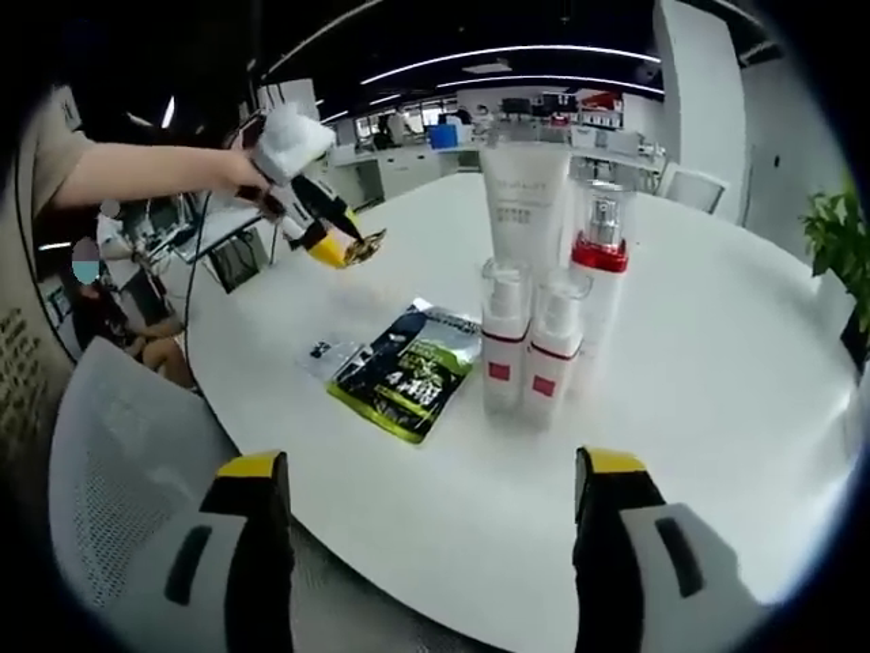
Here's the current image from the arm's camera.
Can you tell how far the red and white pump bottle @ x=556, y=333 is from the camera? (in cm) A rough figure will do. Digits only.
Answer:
15
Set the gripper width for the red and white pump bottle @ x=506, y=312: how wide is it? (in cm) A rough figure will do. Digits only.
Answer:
3
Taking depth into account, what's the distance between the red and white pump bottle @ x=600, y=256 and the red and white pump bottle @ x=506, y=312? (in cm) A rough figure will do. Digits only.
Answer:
7
